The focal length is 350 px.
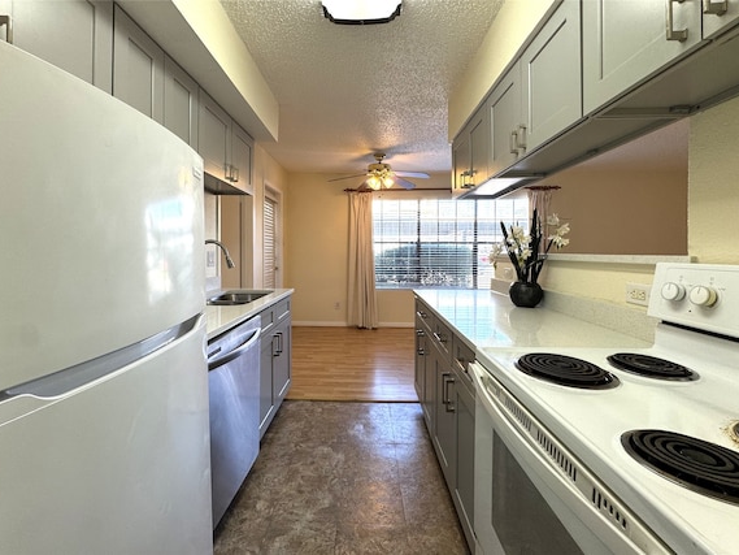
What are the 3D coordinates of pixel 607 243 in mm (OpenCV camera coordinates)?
(1468, -209, 2250)

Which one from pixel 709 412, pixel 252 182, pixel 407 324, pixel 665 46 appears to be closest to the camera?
pixel 709 412

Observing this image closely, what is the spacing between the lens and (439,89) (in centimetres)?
284

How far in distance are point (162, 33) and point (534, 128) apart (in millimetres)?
1679

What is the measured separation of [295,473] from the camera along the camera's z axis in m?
1.86

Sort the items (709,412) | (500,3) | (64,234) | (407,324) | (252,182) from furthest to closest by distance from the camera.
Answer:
(407,324) > (252,182) > (500,3) > (709,412) > (64,234)

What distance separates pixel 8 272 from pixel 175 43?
164cm

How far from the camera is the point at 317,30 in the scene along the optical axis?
211 cm

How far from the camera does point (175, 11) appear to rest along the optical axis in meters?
1.39

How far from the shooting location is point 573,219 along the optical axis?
2.74m

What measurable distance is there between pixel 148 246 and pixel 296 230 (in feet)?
16.9

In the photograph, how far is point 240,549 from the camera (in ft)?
4.54

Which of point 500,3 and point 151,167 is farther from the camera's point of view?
point 500,3

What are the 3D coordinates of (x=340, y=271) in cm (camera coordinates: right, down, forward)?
(-49, -11, 581)

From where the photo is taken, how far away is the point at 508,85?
1.81 metres

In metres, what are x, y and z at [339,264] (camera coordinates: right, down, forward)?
(-0.51, -0.21, 5.80)

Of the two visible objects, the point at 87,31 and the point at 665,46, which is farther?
the point at 87,31

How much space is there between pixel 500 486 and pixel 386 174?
388 centimetres

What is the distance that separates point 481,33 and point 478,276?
408 centimetres

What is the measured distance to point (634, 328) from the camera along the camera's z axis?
4.28 ft

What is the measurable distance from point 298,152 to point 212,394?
3.87 meters

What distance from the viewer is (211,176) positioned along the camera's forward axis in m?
2.21

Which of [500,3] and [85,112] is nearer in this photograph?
[85,112]
